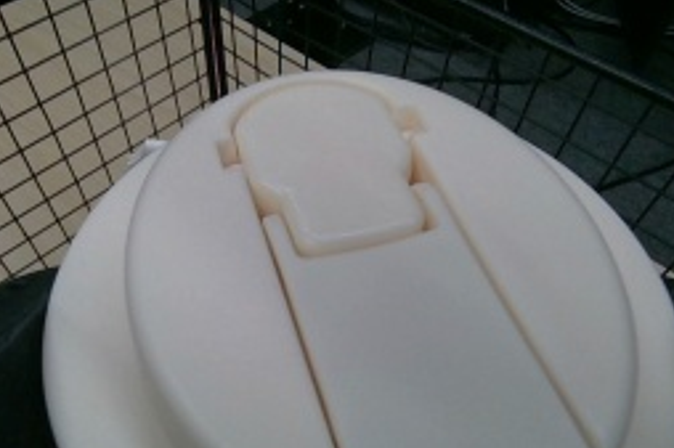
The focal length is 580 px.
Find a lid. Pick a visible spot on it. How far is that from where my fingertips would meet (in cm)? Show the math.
Where the fingertips would meet: pixel (334, 279), depth ≈ 11.2 cm
Lid: pixel (388, 343), depth ≈ 6.2 cm
Forward = object depth - fingertip depth = 6.2 - 11.2 = -5.0 cm
Right of the fingertips ≈ 0.2 cm
Down from the fingertips ≈ 0.4 cm
Straight-line distance = √(forward² + right² + down²) = √((-5.0)² + 0.2² + 0.4²) = 5.0 cm
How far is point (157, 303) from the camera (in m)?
0.064
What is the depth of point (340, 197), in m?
0.073
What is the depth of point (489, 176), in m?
0.078
